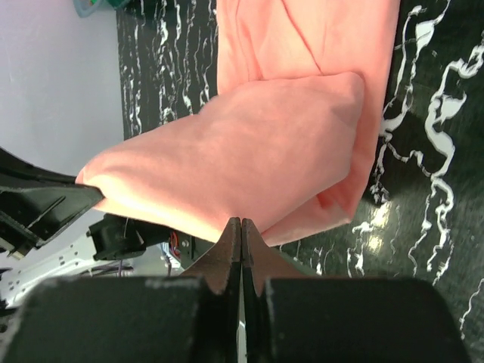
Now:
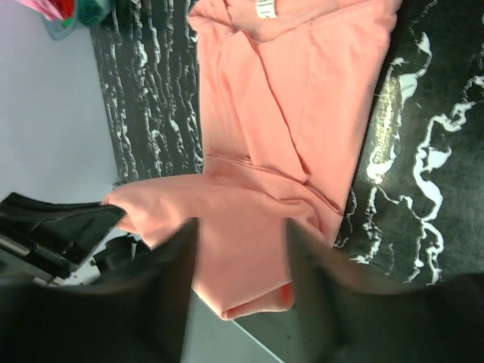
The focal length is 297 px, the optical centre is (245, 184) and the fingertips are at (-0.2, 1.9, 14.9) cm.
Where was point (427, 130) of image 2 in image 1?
[442, 78]
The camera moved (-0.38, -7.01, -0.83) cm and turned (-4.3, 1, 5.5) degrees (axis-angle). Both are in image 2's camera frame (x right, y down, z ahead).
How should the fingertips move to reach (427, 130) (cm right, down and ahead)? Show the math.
Match in image 1: (442, 78)
Lens distortion: small
With the camera's turn undone = (442, 78) rotated by (4.3, -1, -5.5) degrees = (429, 35)
Disparity in y = 35 − 130 = -95 px
Pixels from centre = 35 − 184 = -149 px
Depth = (focal length × move down − pixels from centre × move ahead) / disparity = (297 × (-7.01) − (-149) × (-0.83)) / (-95) = (-2081.97 − 123.67) / (-95) = -2205.64 / (-95) = 23.2 cm
Right of the camera ≈ 14.4 cm
Down from the camera ≈ -4.3 cm
Offset = (right, down, depth) − fingertips = (14.4, -4.3, 23.2) − (-0.2, 1.9, 14.9) = (14.6, -6.2, 8.3) cm
If I closed now, would that point be between the fingertips? no
